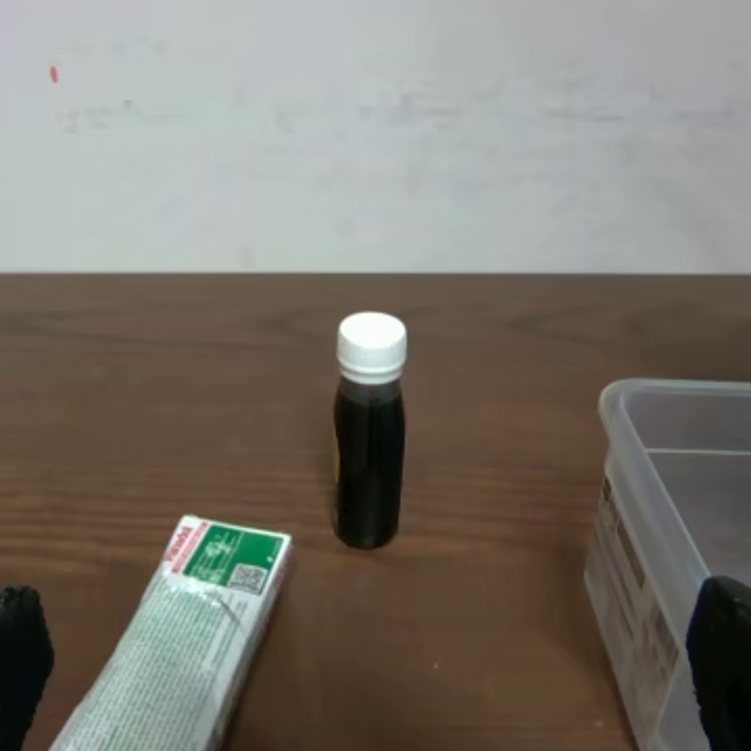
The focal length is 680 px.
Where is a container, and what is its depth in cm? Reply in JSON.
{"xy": [749, 466], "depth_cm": 29.5}
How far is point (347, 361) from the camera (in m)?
0.290
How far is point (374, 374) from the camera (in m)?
0.289
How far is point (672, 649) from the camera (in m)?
0.218
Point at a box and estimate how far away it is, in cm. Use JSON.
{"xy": [155, 706], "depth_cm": 23.1}
